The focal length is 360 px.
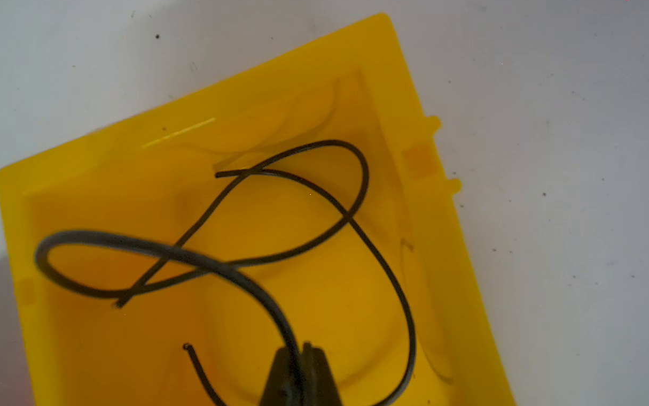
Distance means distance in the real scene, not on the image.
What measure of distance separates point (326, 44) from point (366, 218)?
0.082 metres

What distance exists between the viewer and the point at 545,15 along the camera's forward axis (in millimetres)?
152

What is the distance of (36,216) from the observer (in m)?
0.102

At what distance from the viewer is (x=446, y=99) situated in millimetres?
157

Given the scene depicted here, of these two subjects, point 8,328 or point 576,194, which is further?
point 8,328

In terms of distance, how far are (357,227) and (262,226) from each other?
0.140 feet

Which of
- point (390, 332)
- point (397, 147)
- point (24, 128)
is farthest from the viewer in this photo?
point (24, 128)

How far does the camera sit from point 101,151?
0.100m

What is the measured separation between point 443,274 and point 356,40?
0.190 ft

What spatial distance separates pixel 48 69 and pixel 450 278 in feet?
0.720

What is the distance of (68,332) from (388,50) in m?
0.117

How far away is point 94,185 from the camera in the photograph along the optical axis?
4.37 inches

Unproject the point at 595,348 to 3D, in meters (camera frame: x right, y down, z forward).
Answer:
(0.103, 0.051, 0.155)

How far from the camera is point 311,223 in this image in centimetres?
16.2

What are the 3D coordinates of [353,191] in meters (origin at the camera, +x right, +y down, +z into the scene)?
(0.012, -0.005, 0.159)

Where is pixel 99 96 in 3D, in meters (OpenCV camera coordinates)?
(-0.119, -0.053, 0.176)

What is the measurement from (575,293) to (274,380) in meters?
0.130

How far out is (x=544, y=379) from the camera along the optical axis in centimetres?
15.7

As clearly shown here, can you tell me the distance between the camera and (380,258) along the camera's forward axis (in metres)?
0.158

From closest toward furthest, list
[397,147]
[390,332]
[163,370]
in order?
[397,147] < [163,370] < [390,332]

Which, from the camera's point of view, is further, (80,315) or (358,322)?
(358,322)

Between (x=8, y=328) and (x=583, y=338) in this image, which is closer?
(x=583, y=338)

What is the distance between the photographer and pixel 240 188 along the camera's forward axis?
0.539 ft
